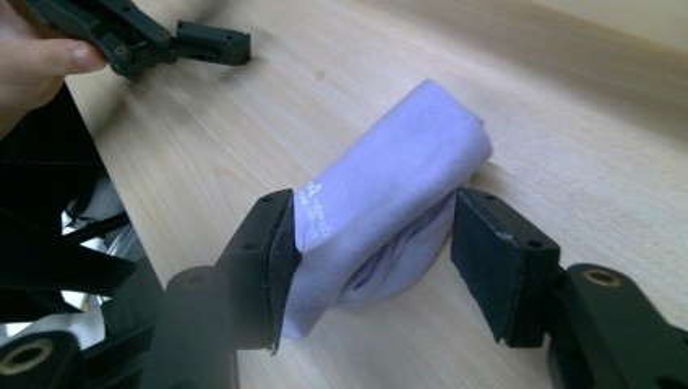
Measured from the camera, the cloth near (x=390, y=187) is 116 millimeters away.
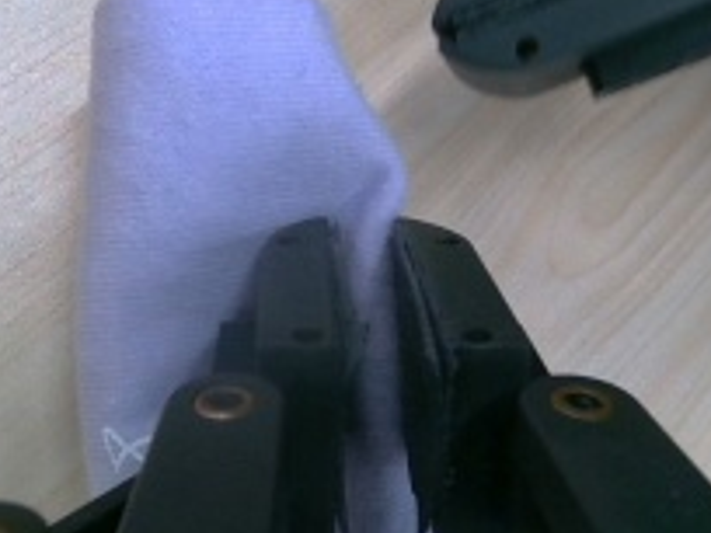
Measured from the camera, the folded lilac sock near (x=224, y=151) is 83 millimeters away.
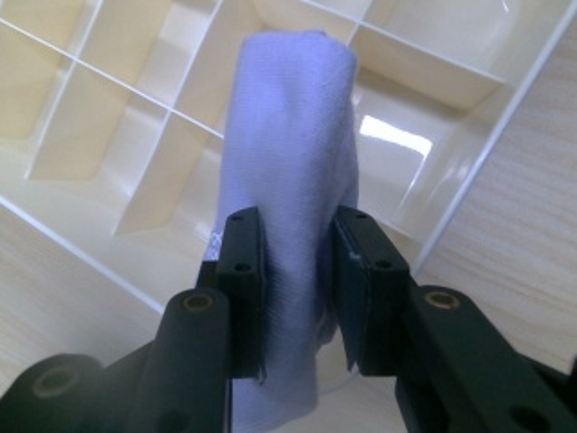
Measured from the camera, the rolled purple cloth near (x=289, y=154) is 91 millimeters away.
